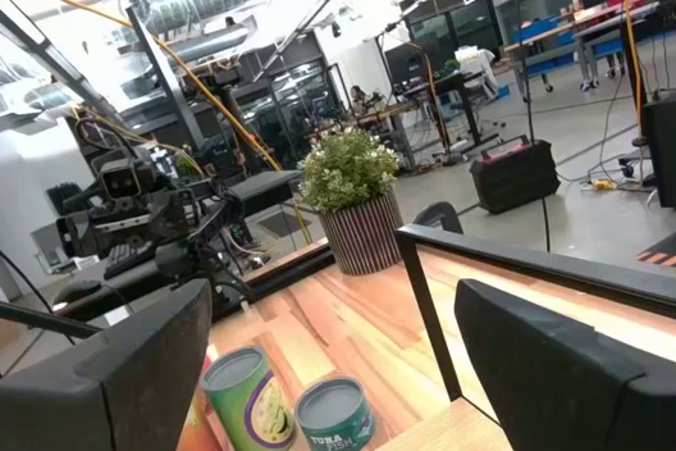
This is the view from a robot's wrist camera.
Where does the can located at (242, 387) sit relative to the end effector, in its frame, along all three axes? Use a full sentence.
The displacement from the fingertips to the can located at (242, 387) in the end-effector frame is 6.1 cm left, 20.1 cm down and 18.8 cm forward.
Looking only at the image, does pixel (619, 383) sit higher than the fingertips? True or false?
False.
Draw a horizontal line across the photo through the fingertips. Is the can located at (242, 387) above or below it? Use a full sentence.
In the photo, the can located at (242, 387) is below the fingertips.
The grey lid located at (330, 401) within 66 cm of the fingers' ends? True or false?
true
